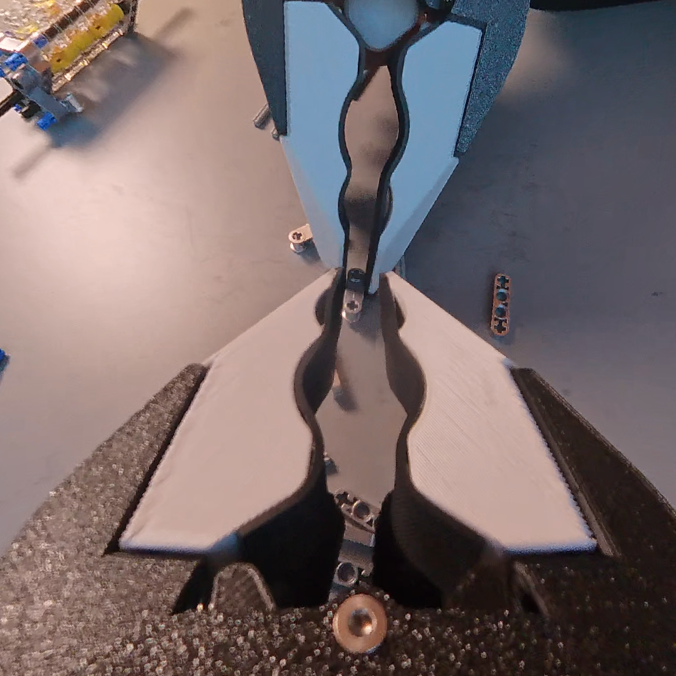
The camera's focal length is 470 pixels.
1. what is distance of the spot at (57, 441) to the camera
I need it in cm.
18.3 centimeters
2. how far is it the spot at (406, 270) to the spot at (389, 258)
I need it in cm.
2.2 centimeters
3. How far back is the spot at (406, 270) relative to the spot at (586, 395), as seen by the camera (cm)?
2.9 centimeters
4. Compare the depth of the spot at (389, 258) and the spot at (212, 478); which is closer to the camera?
The spot at (212, 478)
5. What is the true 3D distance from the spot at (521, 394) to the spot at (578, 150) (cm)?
21.0 centimeters
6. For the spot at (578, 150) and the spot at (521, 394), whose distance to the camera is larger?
The spot at (578, 150)
